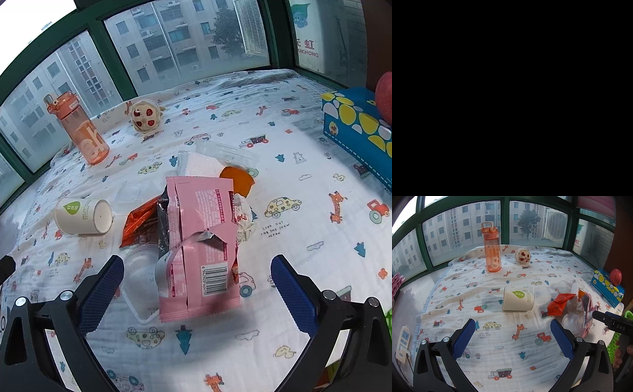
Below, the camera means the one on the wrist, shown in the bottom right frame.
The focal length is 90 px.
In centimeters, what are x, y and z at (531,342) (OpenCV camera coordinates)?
(4.7, 12.5, 21.0)

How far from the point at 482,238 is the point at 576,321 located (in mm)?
680

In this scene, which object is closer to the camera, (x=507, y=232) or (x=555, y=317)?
(x=555, y=317)

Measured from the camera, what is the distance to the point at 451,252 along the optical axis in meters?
0.508

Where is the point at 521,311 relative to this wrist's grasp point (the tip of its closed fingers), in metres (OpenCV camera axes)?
(0.027, 0.021, 0.150)

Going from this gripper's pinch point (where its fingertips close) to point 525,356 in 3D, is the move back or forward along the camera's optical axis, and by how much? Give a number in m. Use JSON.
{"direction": "forward", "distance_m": 0.053}

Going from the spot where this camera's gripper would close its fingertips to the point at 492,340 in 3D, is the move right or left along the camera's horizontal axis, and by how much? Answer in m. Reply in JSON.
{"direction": "left", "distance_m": 0.054}

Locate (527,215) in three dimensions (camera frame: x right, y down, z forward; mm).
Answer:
(99, -552, 483)

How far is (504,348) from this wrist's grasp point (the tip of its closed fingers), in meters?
0.123

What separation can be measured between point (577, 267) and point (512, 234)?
51.1cm

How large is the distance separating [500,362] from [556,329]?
165 millimetres

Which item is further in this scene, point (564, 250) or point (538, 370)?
point (564, 250)

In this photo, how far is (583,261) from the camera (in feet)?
2.024

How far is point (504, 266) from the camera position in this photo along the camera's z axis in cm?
47.4

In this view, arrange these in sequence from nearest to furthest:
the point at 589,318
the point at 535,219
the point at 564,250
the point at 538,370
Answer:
the point at 538,370 → the point at 589,318 → the point at 535,219 → the point at 564,250

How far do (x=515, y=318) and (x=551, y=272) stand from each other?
317 millimetres

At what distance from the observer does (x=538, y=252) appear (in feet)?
2.086

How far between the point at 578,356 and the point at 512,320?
0.221 metres

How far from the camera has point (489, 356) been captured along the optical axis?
0.182 meters

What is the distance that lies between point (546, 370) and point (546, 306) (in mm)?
199

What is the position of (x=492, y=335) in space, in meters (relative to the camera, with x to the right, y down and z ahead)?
(-0.056, 0.110, 0.225)

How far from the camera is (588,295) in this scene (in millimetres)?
200

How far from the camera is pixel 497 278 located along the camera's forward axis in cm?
39.4

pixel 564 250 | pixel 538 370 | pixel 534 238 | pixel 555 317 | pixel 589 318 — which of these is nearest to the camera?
pixel 538 370

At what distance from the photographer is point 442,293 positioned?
0.331m

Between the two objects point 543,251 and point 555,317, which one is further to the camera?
point 543,251

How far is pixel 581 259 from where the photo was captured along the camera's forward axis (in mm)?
637
